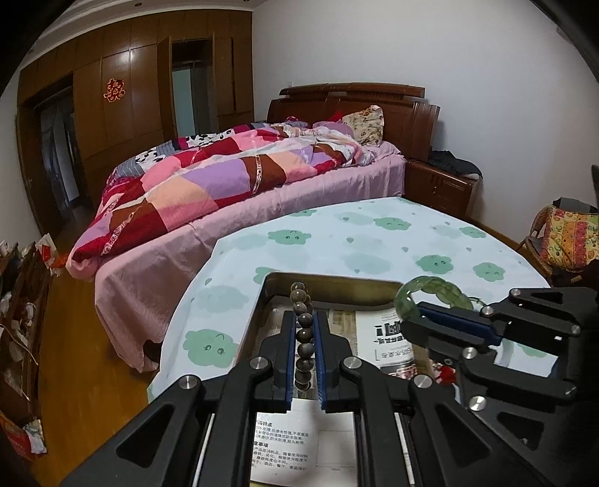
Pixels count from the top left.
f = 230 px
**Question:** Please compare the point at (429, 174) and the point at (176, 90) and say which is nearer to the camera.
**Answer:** point at (429, 174)

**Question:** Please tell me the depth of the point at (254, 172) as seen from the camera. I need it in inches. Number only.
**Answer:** 34.6

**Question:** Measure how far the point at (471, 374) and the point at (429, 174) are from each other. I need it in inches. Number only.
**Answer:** 64.9

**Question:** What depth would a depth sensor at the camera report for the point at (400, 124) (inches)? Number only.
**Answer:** 57.2

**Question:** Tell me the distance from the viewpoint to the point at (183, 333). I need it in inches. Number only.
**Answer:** 8.5

